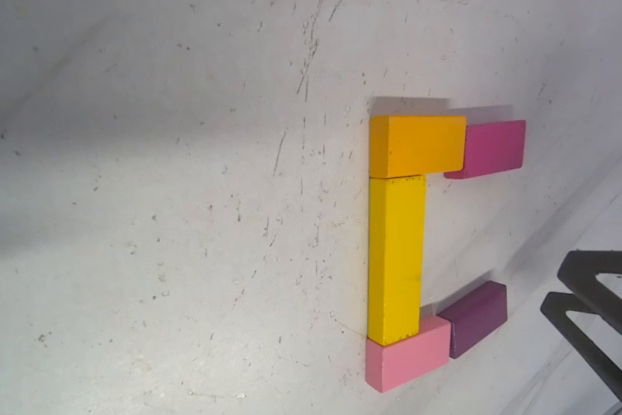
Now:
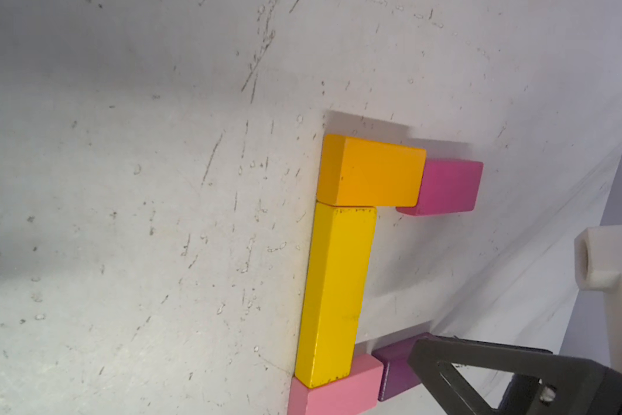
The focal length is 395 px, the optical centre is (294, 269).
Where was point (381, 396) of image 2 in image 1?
[452, 353]
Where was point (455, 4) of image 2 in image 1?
out of view
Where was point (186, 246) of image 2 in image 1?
[266, 228]
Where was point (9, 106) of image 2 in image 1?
[134, 134]
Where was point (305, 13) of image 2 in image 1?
[341, 19]
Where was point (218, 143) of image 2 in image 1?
[283, 139]
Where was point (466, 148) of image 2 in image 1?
[506, 110]
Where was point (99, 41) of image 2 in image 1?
[189, 75]
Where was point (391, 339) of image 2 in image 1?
[455, 297]
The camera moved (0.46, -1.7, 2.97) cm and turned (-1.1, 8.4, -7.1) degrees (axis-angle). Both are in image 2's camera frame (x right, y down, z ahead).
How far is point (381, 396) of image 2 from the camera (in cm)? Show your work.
Same point in image 1: (452, 353)
Lens distortion: small, but non-square pixels can throw off triangulation
Depth by eye: about 25.4 cm
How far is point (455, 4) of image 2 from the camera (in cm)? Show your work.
Same point in image 1: out of view, so can't triangulate
Depth by eye: about 21.2 cm
